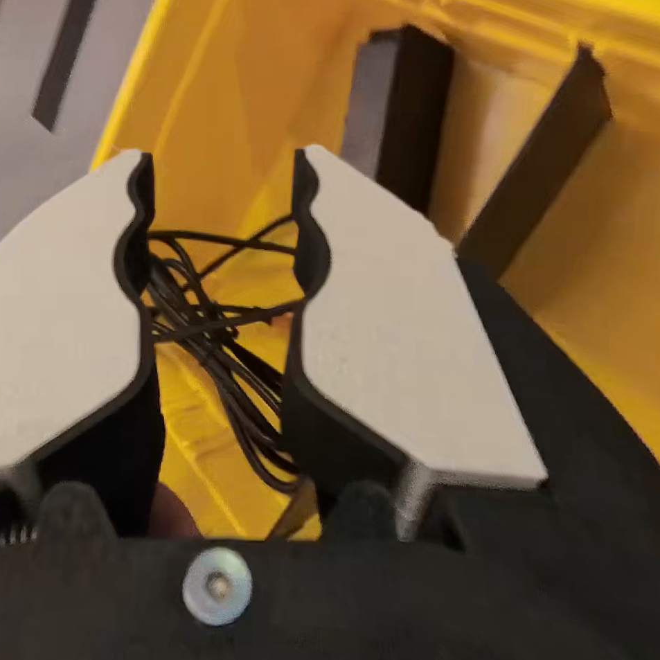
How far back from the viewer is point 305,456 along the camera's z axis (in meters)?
0.081

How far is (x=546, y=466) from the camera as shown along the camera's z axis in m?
0.073

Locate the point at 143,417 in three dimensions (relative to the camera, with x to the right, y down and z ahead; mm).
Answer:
(-24, 11, 73)

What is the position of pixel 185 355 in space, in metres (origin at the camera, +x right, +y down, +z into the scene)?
(-0.076, 0.011, 0.290)

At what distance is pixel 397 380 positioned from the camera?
7.8 cm

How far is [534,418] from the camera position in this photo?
7.8 cm

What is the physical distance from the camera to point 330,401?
74mm

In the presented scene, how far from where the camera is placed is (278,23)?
230 millimetres

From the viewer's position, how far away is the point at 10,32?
0.453 metres

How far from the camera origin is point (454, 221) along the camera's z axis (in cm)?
24.7

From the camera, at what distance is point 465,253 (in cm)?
18.1
